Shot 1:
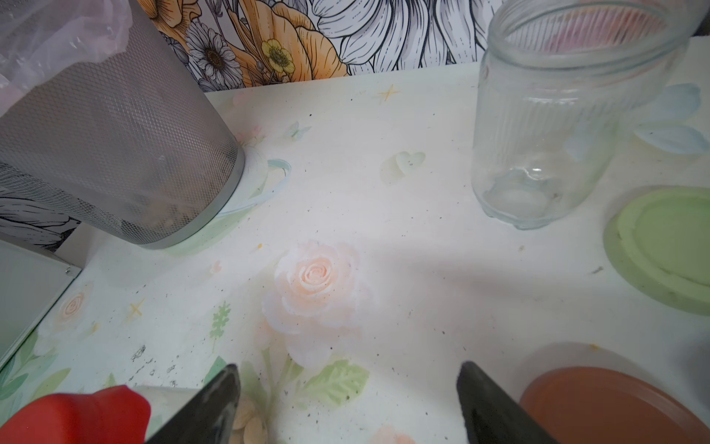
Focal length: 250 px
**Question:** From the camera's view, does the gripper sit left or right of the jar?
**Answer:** Left

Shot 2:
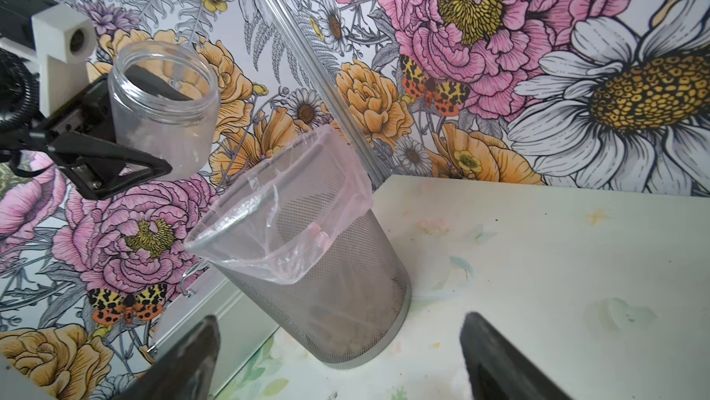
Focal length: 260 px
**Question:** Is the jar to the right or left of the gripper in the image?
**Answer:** Left

